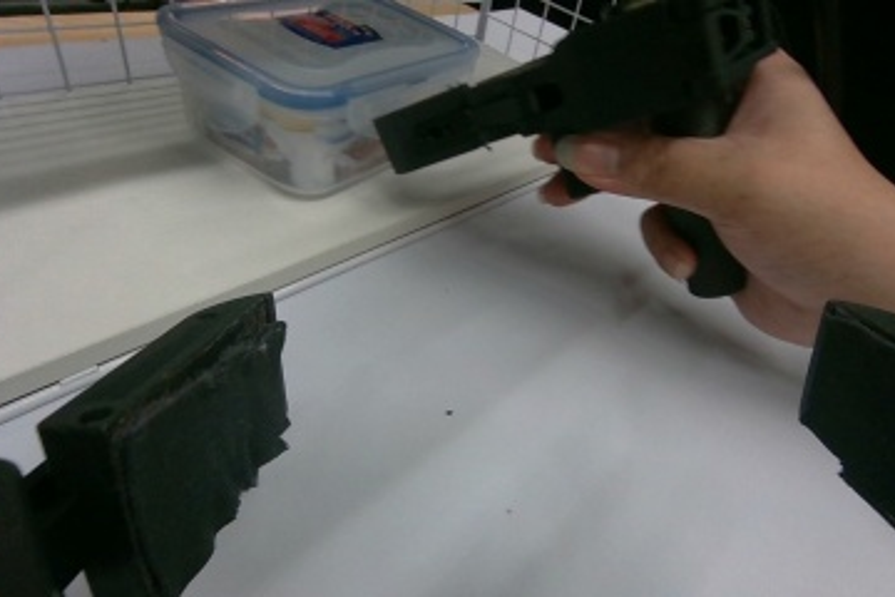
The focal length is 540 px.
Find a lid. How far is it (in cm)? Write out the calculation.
Pixel: (319, 50)
Opposite edges: (202, 54), (473, 54)
Size in the image = 473 - 202 = 271 px
Actual size ~ 11.6 cm
Distance from the camera = focal length * actual size / size in the image = 540 * 11.6 / 271 = 23.1 cm
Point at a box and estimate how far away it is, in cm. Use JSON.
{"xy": [292, 68], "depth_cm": 20.5}
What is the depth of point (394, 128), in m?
0.205
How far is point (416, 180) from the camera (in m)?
0.260
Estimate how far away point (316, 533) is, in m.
0.146
